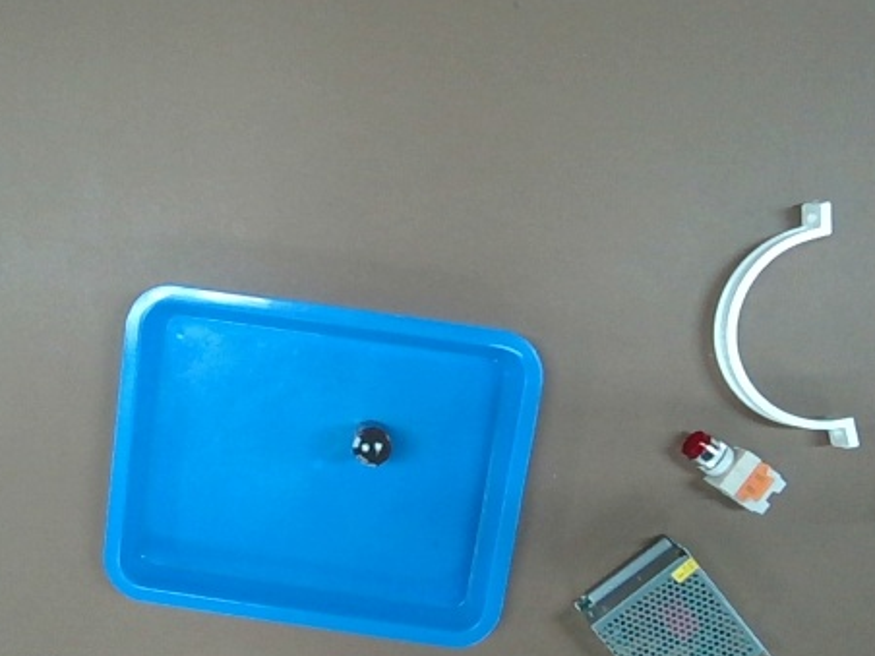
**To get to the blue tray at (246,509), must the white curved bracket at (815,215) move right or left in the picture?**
Left

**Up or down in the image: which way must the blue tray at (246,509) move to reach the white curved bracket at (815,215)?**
Up

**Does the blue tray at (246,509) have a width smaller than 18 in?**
Yes

